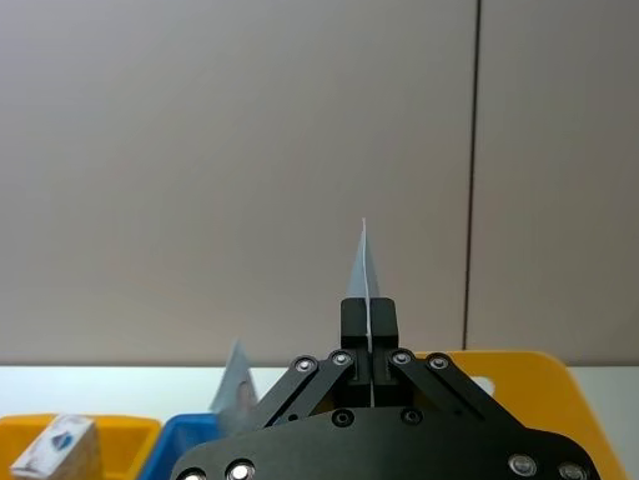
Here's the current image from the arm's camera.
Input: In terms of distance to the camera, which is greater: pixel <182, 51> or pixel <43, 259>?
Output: pixel <43, 259>
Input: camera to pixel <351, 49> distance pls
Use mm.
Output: 475
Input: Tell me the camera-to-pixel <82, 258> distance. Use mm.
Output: 610
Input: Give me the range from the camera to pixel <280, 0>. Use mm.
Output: 464
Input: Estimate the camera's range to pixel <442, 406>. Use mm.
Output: 132
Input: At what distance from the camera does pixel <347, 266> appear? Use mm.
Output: 578
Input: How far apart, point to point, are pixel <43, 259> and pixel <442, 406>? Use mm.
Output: 610
